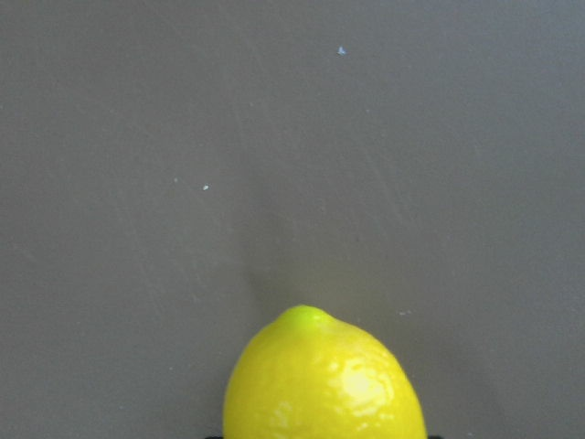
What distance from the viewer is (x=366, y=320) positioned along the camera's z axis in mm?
172

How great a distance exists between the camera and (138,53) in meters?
0.16

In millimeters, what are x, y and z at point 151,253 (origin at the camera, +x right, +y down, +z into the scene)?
(-56, 12, 167)

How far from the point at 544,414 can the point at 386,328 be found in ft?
0.26

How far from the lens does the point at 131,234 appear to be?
16.6 cm

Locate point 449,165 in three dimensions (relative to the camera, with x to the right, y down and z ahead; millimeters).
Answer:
(62, -23, 169)

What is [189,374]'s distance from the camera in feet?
0.56

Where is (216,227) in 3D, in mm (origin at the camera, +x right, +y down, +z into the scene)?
(-30, 2, 167)

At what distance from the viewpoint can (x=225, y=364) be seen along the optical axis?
17.1 centimetres

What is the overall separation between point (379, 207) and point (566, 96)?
3.41 inches

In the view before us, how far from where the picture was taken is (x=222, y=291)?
0.554ft

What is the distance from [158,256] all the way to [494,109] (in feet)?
0.47

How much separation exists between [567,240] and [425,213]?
0.06 m

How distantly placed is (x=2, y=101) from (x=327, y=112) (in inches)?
4.88

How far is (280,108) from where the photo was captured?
0.17 m

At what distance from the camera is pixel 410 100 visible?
0.17 meters

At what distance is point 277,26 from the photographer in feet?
0.53

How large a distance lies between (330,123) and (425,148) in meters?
0.04
